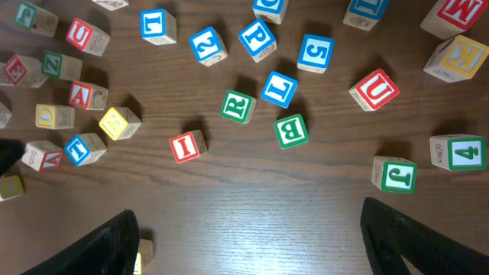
fingers to the yellow block at x=464, y=58 how far
Tell me briefly.
The distance separating the yellow block at x=464, y=58 from the fingertips is 0.259 meters.

fingers to the yellow-topped cube at x=119, y=123 how far
Tell me briefly.
The distance separating the yellow-topped cube at x=119, y=123 from the fingertips is 0.254 meters.

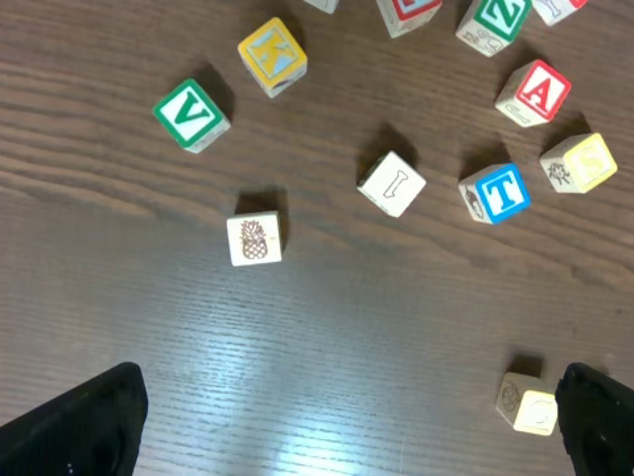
fingers to the pineapple block at x=255, y=226 how far
Tell me briefly.
The distance separating the pineapple block at x=255, y=226 from the fingertips is 0.178 meters.

fingers to the yellow block at x=589, y=163 how far
Tell me briefly.
The distance separating the yellow block at x=589, y=163 from the fingertips is 0.259 meters.

